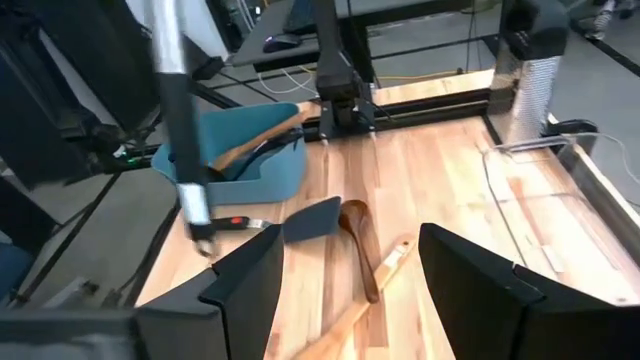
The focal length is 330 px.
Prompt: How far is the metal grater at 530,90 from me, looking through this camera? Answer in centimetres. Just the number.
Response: 51.8

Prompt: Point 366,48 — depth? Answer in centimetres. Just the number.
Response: 94.8

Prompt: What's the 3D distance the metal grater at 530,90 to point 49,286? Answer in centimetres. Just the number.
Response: 233.6

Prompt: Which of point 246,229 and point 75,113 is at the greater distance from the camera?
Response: point 75,113

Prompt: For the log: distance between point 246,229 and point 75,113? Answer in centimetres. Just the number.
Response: 49.0

